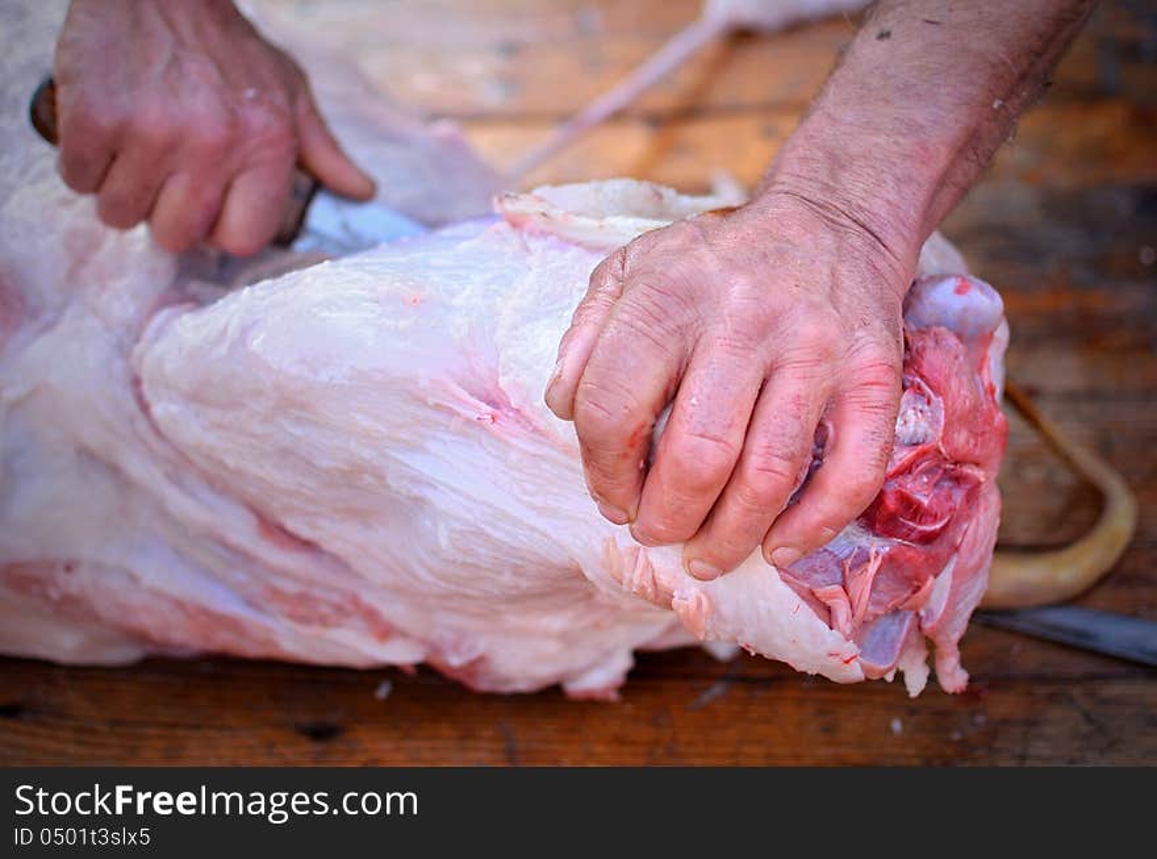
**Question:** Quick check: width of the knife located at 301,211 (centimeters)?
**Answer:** 3.1 cm.

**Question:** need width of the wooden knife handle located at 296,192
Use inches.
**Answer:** 1.2 in.

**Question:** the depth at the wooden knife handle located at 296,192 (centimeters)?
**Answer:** 84.4 cm.

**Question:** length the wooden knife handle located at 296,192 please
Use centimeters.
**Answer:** 11.9 cm.

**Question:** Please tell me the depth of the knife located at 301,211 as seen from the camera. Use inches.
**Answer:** 33.4 in.

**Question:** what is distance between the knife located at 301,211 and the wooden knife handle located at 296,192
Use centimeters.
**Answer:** 0.8 cm.

